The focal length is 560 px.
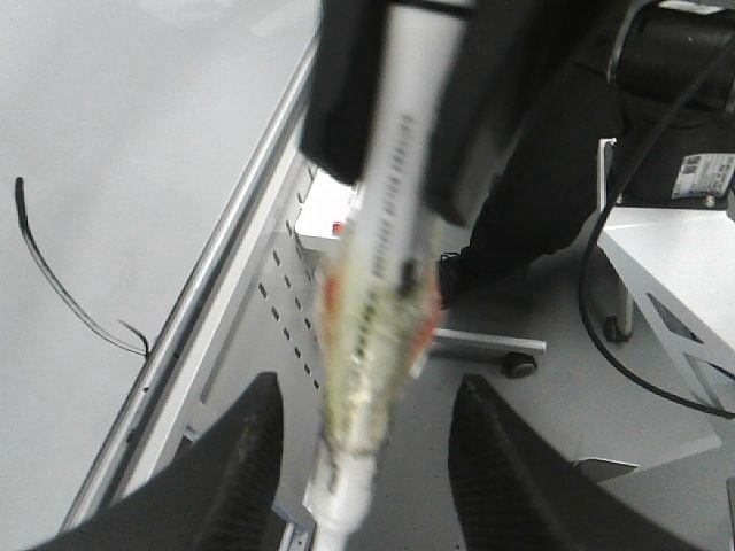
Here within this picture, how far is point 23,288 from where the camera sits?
0.279 metres

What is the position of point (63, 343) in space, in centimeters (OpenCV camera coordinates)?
(-16.3, 4.9, 30.6)

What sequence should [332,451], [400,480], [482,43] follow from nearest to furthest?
[482,43], [332,451], [400,480]

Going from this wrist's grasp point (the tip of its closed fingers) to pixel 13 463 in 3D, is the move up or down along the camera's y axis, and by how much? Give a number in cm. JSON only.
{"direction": "down", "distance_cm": 7.1}

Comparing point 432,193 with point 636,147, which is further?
point 636,147

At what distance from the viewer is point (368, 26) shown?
3.41 inches

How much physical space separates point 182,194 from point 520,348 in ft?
2.910

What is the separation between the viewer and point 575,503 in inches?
2.82

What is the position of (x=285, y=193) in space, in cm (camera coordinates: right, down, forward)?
(-8.3, -6.0, 56.8)

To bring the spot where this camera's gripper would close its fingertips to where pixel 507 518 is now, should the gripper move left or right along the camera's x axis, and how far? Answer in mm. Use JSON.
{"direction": "right", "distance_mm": 20}

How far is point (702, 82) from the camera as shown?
1.218 ft

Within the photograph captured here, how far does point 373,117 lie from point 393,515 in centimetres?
108.7

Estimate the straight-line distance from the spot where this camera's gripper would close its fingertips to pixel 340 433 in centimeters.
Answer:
0.8

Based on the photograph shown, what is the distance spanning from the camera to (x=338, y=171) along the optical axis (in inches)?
3.92

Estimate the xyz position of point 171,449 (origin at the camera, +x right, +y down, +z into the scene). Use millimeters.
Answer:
(-139, 139, 403)

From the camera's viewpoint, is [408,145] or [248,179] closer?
[408,145]

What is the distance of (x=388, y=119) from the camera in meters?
0.092

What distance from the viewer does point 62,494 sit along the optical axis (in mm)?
316

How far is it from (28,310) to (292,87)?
345 mm

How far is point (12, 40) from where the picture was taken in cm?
26.1

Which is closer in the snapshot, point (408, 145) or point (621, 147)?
point (408, 145)

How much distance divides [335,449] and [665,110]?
381 millimetres

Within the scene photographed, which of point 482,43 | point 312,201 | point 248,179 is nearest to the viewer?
point 482,43

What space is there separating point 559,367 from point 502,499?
1.143 meters

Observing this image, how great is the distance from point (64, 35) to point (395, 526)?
99.1cm

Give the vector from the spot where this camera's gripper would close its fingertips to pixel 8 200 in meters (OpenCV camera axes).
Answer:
(-0.167, -0.057, 0.150)

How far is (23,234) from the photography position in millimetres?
276
